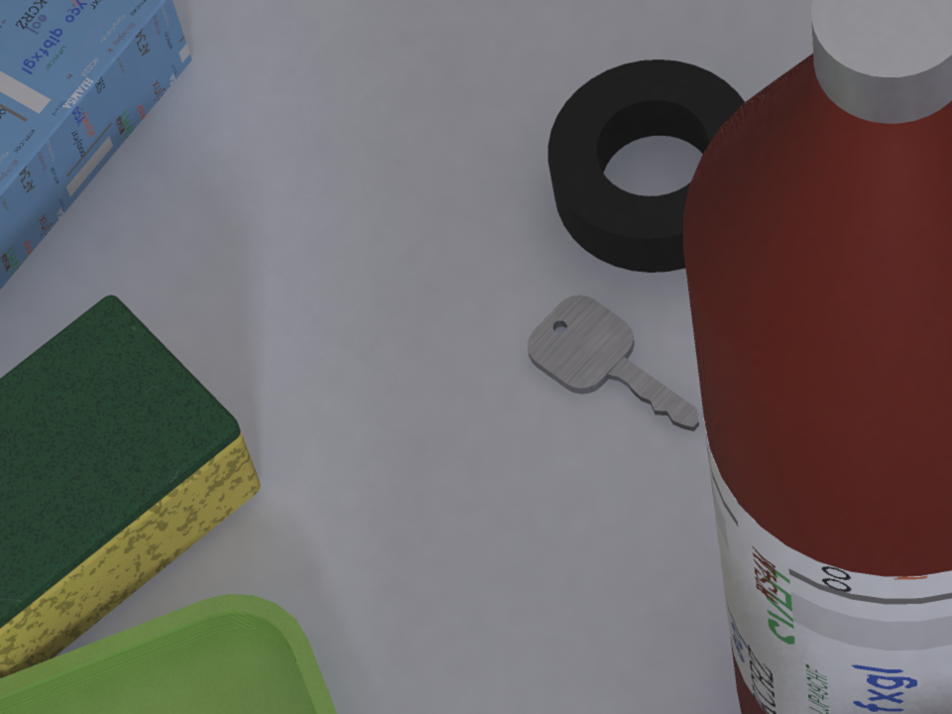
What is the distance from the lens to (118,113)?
40.40 inches

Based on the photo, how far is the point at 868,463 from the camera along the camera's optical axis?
0.73 metres

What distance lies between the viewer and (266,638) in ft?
3.12

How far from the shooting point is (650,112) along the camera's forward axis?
39.66 inches

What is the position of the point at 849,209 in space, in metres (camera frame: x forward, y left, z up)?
(0.682, -0.072, 0.029)

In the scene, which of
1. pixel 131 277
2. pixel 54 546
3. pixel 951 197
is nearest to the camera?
pixel 951 197

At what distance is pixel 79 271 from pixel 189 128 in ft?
0.18

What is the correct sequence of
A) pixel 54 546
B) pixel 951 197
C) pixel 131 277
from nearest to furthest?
pixel 951 197 → pixel 54 546 → pixel 131 277

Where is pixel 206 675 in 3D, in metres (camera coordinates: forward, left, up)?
(0.948, 0.073, -0.086)

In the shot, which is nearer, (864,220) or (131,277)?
(864,220)

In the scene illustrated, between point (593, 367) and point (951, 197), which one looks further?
point (593, 367)

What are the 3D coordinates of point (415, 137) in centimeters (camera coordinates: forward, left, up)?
(102.7, 1.8, 6.4)

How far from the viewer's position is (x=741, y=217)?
70.6 cm

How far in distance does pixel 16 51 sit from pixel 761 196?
0.37 m

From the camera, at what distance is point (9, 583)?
0.93 m

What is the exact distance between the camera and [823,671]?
32.68 inches

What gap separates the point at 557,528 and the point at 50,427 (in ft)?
0.46

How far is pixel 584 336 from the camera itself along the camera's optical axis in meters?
0.98

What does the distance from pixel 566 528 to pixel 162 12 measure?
19.6 centimetres

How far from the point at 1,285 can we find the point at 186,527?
0.11 metres

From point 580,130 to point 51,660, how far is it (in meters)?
0.21

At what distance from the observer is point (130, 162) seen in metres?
1.03

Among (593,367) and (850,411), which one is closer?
(850,411)
